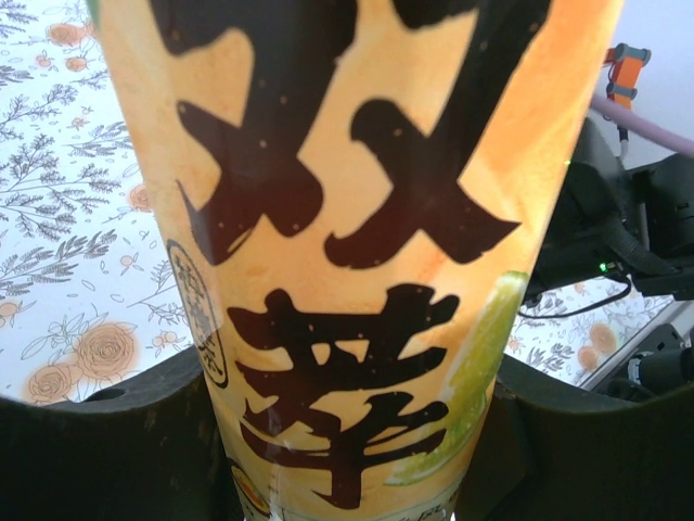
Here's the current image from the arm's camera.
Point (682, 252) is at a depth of 24.2 centimetres.
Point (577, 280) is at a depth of 29.5 centimetres.
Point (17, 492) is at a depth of 4.2 centimetres.
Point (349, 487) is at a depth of 7.9 centimetres.
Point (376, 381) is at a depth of 6.6 centimetres.
